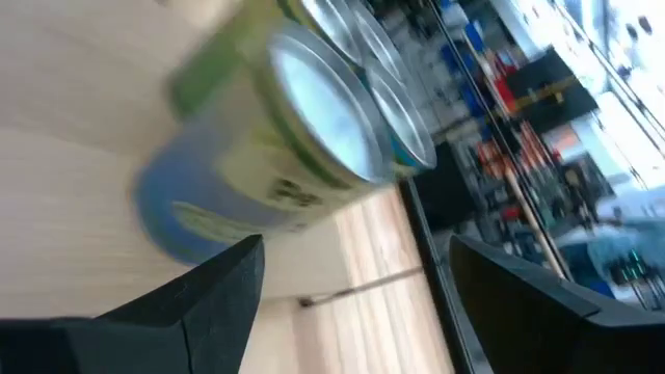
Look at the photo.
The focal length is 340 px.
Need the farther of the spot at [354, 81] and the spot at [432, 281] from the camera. The spot at [432, 281]
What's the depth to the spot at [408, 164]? Around 180mm
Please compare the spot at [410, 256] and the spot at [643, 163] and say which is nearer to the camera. The spot at [410, 256]
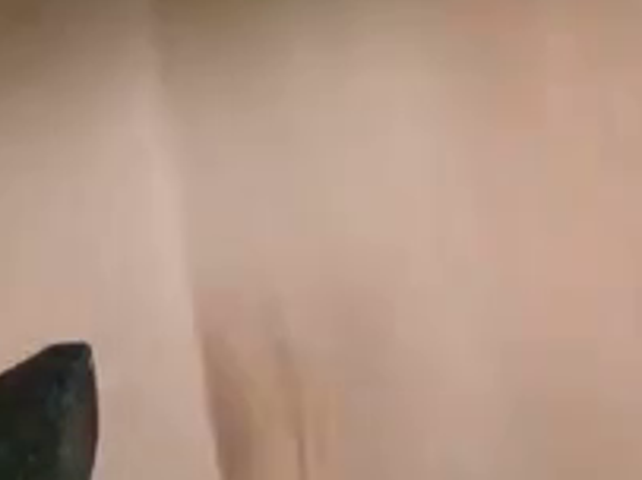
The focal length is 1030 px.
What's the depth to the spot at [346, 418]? Around 180mm
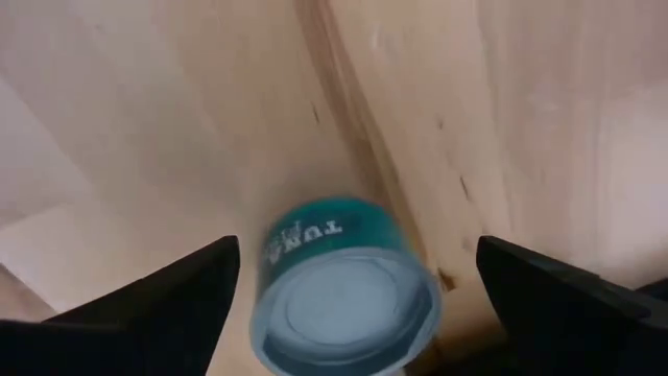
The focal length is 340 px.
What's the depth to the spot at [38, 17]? Around 89mm
